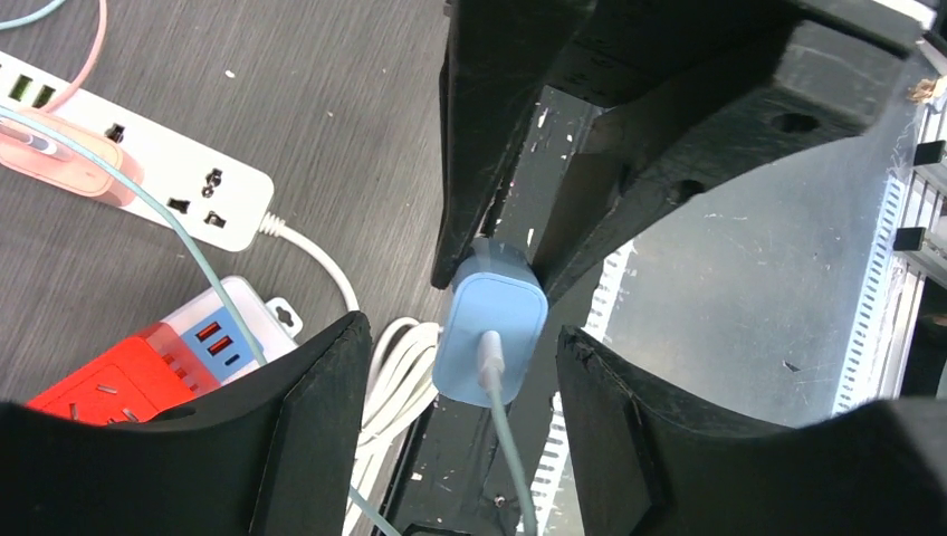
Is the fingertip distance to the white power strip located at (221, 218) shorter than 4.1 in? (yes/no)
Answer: no
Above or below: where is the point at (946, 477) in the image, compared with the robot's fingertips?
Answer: In the image, the point at (946, 477) is below the robot's fingertips.
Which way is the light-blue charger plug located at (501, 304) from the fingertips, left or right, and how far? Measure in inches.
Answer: Seen from the wrist camera, the light-blue charger plug located at (501, 304) is offset from the fingertips by 0.4 in to the right.
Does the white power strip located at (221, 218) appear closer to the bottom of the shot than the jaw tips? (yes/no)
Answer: No.
